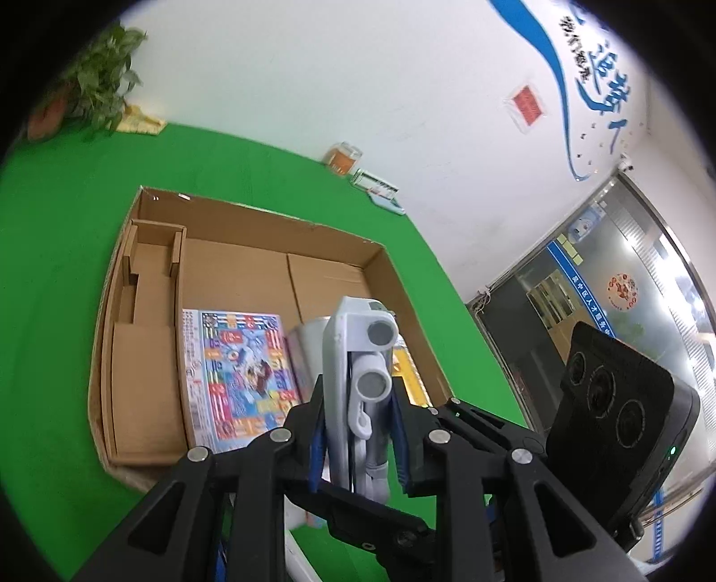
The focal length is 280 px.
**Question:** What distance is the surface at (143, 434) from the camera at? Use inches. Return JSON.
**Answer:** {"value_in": 6.4}

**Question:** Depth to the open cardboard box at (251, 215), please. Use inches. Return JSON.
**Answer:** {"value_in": 14.9}

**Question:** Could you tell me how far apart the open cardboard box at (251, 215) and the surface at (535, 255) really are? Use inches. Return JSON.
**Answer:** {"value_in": 94.3}

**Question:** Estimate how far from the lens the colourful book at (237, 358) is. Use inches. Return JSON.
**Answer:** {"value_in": 10.4}

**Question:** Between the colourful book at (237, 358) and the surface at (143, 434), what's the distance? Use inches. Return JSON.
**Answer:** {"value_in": 5.1}

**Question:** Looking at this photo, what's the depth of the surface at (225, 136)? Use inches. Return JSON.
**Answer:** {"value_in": 24.9}

